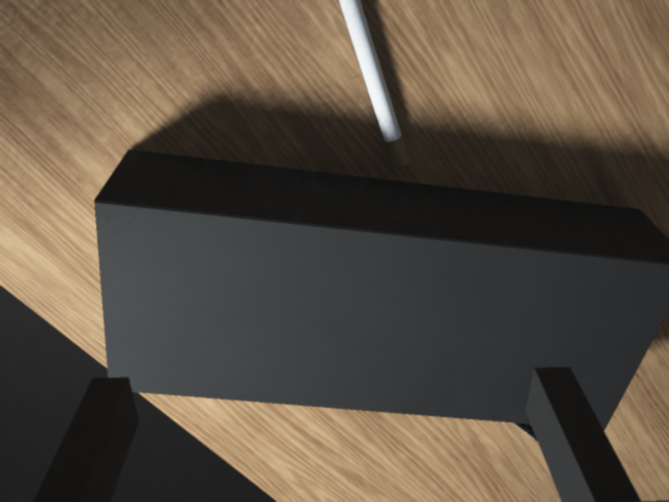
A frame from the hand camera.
The pen near <374, 81> sits 261 millimeters from the camera.
The surface at <465, 431> sits 390 millimeters from the camera.
The box near <368, 290> sits 264 millimeters from the camera.
The surface at <181, 145> sits 283 millimeters from the camera.
The surface at <500, 334> sits 279 millimeters from the camera.
The surface at <310, 344> sits 280 millimeters from the camera.
The 3D distance between the pen near <374, 81> and the box near <368, 290> comes to 90 millimeters.
Relative to the camera, the surface at <30, 196> sits at a depth of 295 millimeters.
